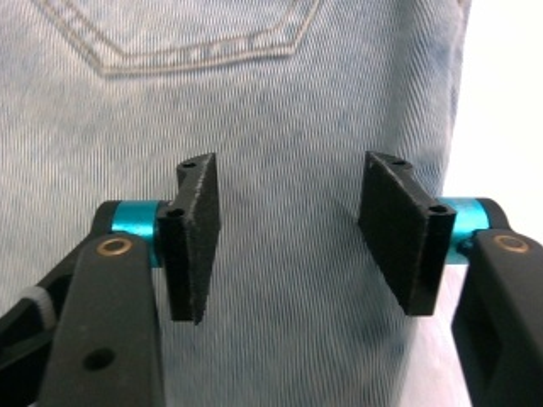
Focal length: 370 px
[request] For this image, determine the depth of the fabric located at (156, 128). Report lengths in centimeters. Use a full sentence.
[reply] The range from the camera to the fabric located at (156, 128) is 12.3 centimeters.
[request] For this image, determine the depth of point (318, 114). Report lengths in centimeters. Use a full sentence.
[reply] The range from the camera to point (318, 114) is 12.5 centimeters.
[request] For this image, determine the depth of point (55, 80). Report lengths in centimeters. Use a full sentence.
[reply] The range from the camera to point (55, 80) is 12.8 centimeters.
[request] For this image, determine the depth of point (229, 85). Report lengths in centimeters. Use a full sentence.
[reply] The range from the camera to point (229, 85) is 12.7 centimeters.
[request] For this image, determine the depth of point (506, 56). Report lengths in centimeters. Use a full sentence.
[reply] The range from the camera to point (506, 56) is 13.8 centimeters.
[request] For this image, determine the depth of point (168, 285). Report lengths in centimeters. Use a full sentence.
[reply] The range from the camera to point (168, 285) is 7.6 centimeters.
